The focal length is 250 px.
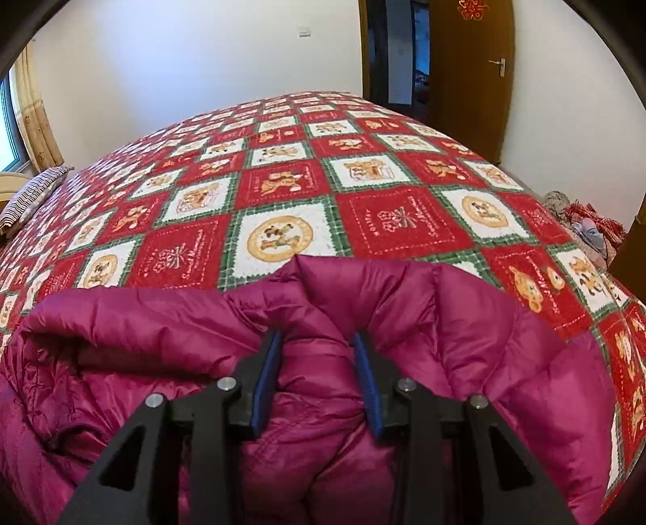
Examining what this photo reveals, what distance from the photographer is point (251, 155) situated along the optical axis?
1.078 ft

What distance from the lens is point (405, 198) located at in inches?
8.48

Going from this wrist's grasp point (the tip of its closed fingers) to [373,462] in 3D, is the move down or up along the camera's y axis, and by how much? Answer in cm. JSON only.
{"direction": "down", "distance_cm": 3.6}

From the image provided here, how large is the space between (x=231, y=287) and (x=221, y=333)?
53 millimetres

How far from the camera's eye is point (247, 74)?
1342 millimetres

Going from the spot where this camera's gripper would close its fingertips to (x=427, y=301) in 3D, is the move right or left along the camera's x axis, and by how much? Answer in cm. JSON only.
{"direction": "right", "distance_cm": 5.4}

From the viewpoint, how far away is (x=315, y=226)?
0.196 meters

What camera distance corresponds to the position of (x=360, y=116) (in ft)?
1.423

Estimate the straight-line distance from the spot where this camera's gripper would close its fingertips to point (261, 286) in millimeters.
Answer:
43

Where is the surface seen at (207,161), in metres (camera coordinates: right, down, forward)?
(-0.173, -0.183, 0.340)

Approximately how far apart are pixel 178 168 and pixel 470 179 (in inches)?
17.24

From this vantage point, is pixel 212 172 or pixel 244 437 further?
pixel 212 172

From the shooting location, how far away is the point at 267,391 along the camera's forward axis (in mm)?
83

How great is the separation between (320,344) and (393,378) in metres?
0.040

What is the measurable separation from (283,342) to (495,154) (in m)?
2.173

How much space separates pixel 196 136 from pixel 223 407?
2.142ft

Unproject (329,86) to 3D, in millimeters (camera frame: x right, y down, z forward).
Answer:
(108, -1508, 1555)

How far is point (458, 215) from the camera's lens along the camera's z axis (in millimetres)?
194

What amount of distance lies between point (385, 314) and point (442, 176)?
0.221 metres

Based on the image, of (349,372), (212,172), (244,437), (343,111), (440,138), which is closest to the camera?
(244,437)

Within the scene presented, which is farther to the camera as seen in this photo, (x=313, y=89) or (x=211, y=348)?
(x=313, y=89)

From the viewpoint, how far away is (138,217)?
24.4 centimetres

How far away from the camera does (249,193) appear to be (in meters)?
0.244

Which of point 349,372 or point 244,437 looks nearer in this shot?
point 244,437

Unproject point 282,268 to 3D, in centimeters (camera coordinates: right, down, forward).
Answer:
(-1.8, -0.4, 13.3)

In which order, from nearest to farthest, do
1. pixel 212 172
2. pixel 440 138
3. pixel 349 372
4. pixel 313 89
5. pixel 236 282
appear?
pixel 349 372 → pixel 236 282 → pixel 212 172 → pixel 440 138 → pixel 313 89

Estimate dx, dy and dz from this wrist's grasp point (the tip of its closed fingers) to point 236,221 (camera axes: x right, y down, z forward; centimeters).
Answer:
(-7.3, -8.6, 8.4)
